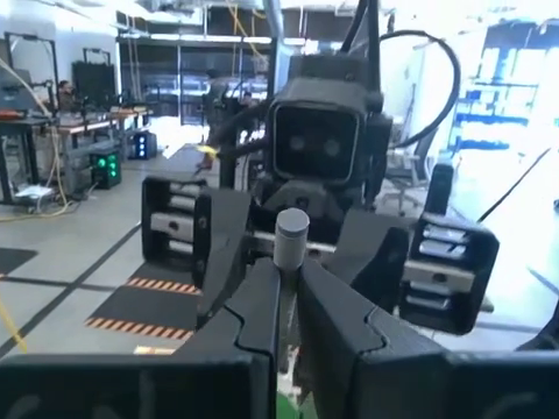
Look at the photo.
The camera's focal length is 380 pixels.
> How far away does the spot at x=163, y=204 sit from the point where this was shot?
0.7 feet
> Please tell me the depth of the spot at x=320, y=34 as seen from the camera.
17.1 feet
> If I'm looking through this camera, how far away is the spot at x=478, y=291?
0.6 feet
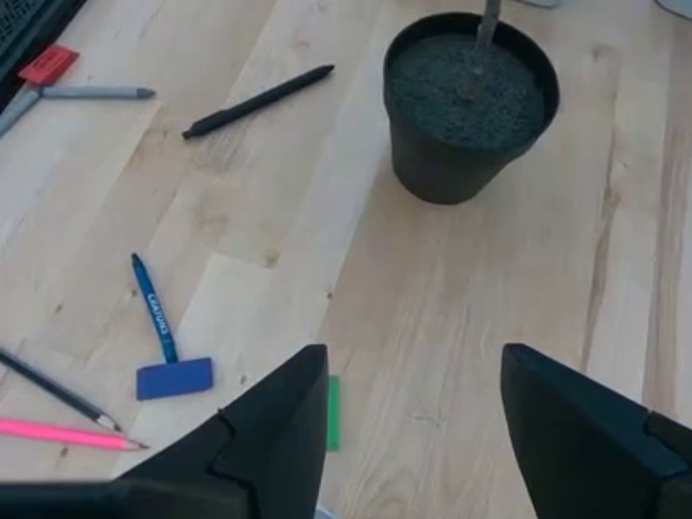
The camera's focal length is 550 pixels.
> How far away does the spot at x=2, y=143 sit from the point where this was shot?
1.4 feet
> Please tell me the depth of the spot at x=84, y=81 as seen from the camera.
1.5 feet
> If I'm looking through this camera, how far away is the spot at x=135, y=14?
1.7 feet
